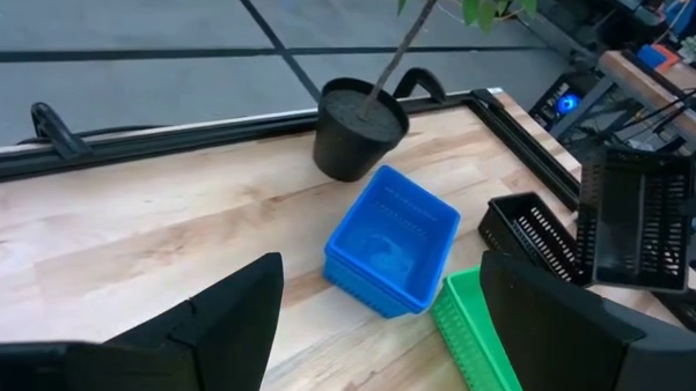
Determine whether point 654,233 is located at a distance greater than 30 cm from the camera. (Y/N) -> Y
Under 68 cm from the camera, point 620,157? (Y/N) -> Y
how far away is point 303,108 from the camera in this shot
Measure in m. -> around 2.006 m
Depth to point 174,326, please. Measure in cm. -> around 6.2 cm
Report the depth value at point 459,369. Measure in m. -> around 0.395 m
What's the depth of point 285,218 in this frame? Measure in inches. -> around 17.3 in
